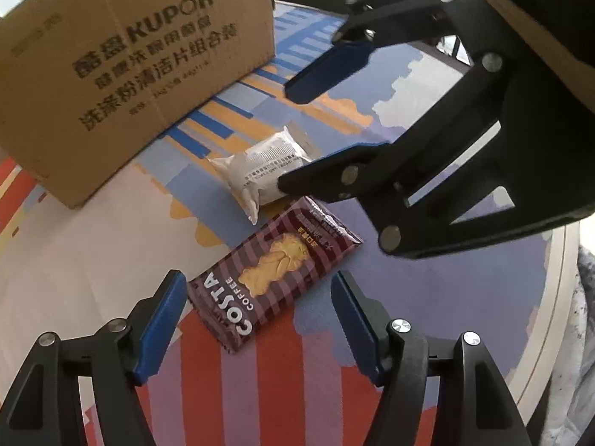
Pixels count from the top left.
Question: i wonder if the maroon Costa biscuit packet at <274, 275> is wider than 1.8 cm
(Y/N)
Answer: Y

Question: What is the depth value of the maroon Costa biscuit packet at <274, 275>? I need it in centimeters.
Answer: 13 cm

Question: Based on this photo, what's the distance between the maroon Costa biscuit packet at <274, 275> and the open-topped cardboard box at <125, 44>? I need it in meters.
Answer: 0.16 m

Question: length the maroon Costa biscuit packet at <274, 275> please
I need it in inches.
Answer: 4 in

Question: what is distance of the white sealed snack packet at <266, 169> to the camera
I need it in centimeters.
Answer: 14 cm

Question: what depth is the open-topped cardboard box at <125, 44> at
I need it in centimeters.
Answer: 12 cm

